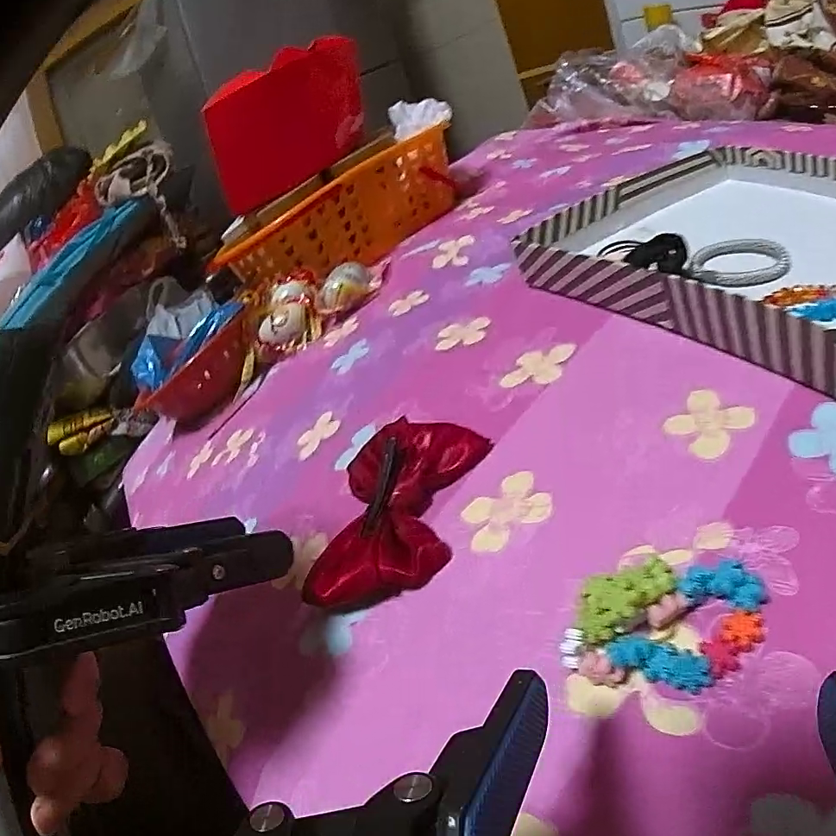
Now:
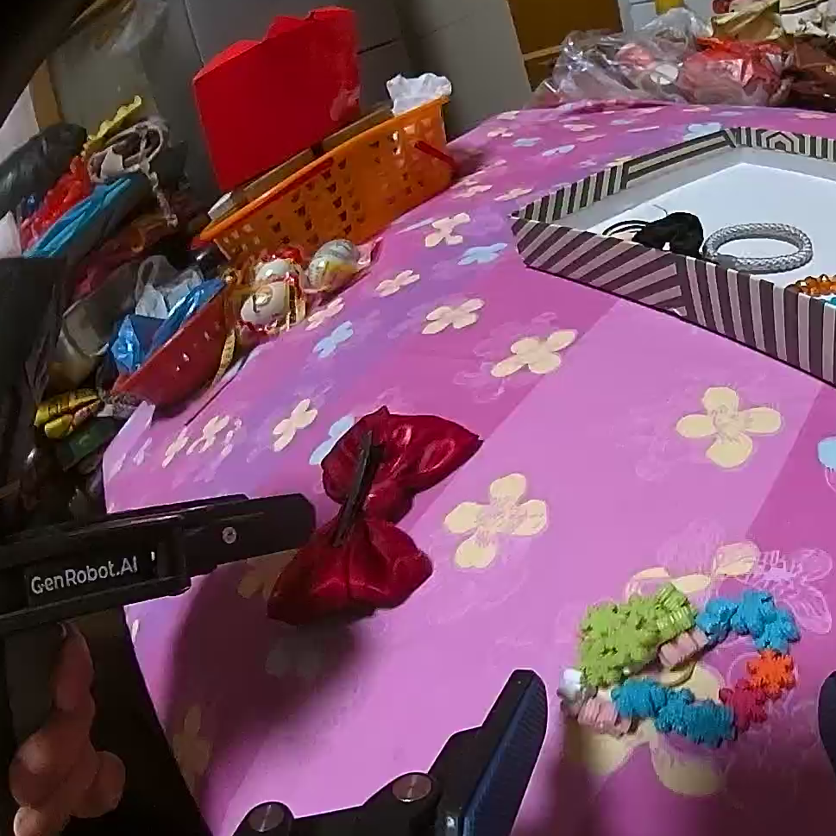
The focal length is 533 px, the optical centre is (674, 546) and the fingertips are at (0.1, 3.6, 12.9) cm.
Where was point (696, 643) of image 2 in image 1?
[678, 604]
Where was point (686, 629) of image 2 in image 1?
[668, 591]
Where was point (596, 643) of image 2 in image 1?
[593, 605]
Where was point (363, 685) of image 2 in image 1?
[390, 656]
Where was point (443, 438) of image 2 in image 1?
[458, 442]
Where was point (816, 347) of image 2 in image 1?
[786, 351]
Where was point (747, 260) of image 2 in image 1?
[728, 274]
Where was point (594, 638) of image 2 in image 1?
[591, 602]
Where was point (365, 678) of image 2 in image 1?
[391, 650]
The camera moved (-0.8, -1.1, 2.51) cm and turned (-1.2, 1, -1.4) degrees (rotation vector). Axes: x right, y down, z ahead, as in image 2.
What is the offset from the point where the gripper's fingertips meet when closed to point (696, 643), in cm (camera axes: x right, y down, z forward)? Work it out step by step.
Match in image 1: (678, 604)
Lens distortion: small
With the camera's turn undone = (678, 604) rotated by (1.2, -1, 1.4) degrees = (667, 593)
Shift in y = 593 − 643 = -50 px
Pixels from centre = 593 − 546 = 47 px
Depth = (focal length × move down − pixels from centre × move ahead) / shift = (533 × (-1.1) − 47 × 2.51) / (-50) = (-586.3 − 117.97) / (-50) = -704.27 / (-50) = 14.1 cm
Right of the camera = (x − centre x) × depth / focal length = (696 − 674) × 14.1 / 533 = 0.6 cm
Down from the camera = (y − centre y) × depth / focal length = (643 − 546) × 14.1 / 533 = 2.6 cm
Offset = (right, down, depth) − fingertips = (0.6, 2.6, 14.1) − (0.1, 3.6, 12.9) = (0.5, -1.0, 1.2) cm
Would closing now pinch that exact spot? maybe
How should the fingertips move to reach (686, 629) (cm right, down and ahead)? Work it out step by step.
Match in image 1: (668, 591)
Lens distortion: small
With the camera's turn undone = (668, 591) rotated by (1.2, -1, 1.4) degrees = (658, 580)
Shift in y = 580 − 629 = -49 px
Pixels from centre = 580 − 546 = 34 px
Depth = (focal length × move down − pixels from centre × move ahead) / shift = (533 × (-1.1) − 34 × 2.51) / (-49) = (-586.3 − 85.34) / (-49) = -671.64 / (-49) = 13.7 cm
Right of the camera = (x − centre x) × depth / focal length = (686 − 674) × 13.7 / 533 = 0.3 cm
Down from the camera = (y − centre y) × depth / focal length = (629 − 546) × 13.7 / 533 = 2.1 cm
Offset = (right, down, depth) − fingertips = (0.3, 2.1, 13.7) − (0.1, 3.6, 12.9) = (0.2, -1.5, 0.8) cm
Would closing now pinch that exact spot? maybe
